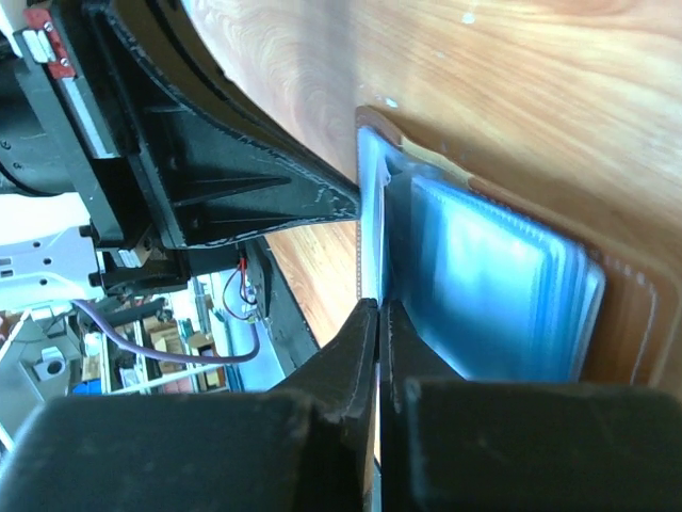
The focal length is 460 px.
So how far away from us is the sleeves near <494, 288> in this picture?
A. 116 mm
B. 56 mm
A
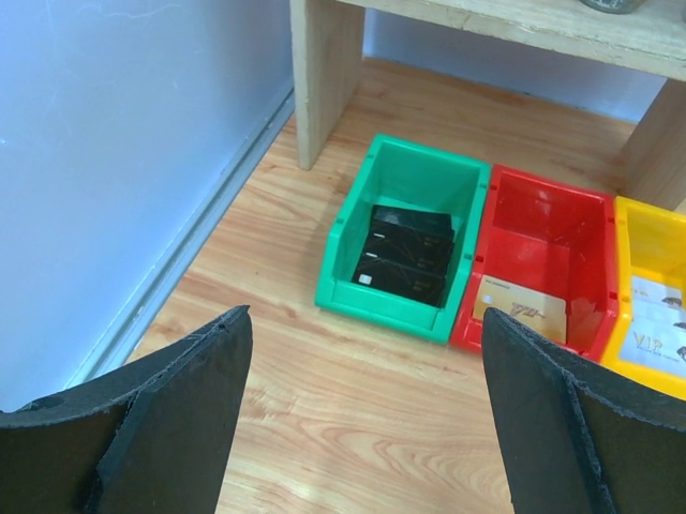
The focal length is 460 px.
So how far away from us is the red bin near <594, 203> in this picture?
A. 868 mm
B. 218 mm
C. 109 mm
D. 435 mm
D
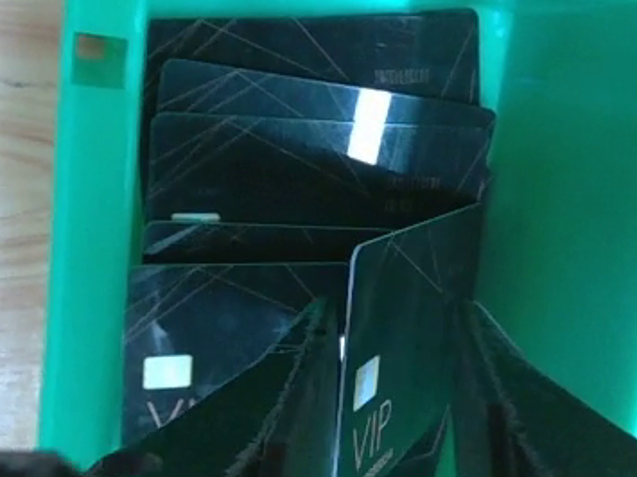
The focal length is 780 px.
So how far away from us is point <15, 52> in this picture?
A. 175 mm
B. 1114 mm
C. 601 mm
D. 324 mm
A
